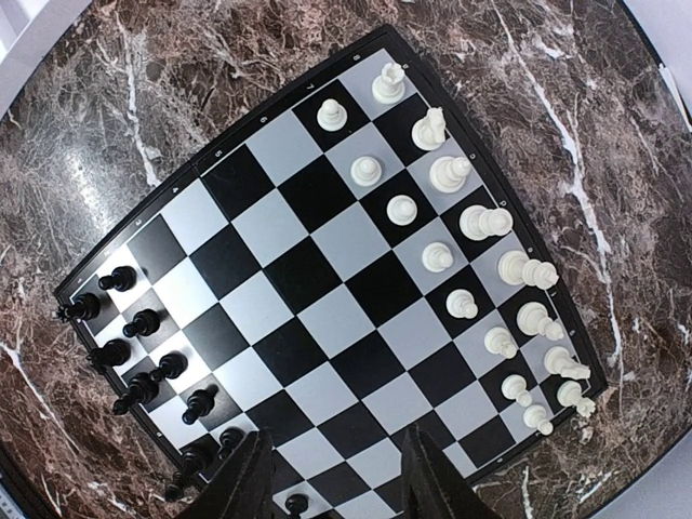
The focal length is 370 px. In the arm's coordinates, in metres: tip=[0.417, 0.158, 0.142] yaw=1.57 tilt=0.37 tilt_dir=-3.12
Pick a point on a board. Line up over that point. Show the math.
Board: pixel (298, 302)
Going straight down, the gripper lands at: (340, 338)
Offset right in the picture: about -0.022 m
Offset up in the picture: about 0.021 m
Picture right, in the arm's axes = (cos(yaw), sin(yaw)) = (cos(1.57), sin(1.57)) = (0.001, 1.000)
Picture up, in the arm's axes = (-sin(yaw), cos(yaw)) = (-1.000, 0.001)
Move = offset right * picture right + offset up * picture up = -0.022 * (0.001, 1.000) + 0.021 * (-1.000, 0.001) = (-0.021, -0.022) m
Goal = tip + move = (0.417, 0.158) + (-0.021, -0.022) = (0.396, 0.136) m
Distance to move = sqrt((-0.021)^2 + (-0.022)^2) = 0.030 m
Lined up to begin with (within 0.02 m)? 0.030 >= 0.02, so no
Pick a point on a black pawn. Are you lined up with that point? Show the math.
Black pawn: pixel (121, 280)
Going straight down, the gripper lands at: (340, 338)
Offset right in the picture: about -0.130 m
Offset up in the picture: about 0.033 m
Picture right, in the arm's axes = (cos(yaw), sin(yaw)) = (cos(1.57), sin(1.57)) = (0.001, 1.000)
Picture up, in the arm's axes = (-sin(yaw), cos(yaw)) = (-1.000, 0.001)
Move = offset right * picture right + offset up * picture up = -0.130 * (0.001, 1.000) + 0.033 * (-1.000, 0.001) = (-0.033, -0.130) m
Goal = tip + move = (0.417, 0.158) + (-0.033, -0.130) = (0.384, 0.028) m
Distance to move = sqrt((-0.033)^2 + (-0.130)^2) = 0.134 m
Lined up (within 0.02 m)? 0.134 >= 0.02, so no
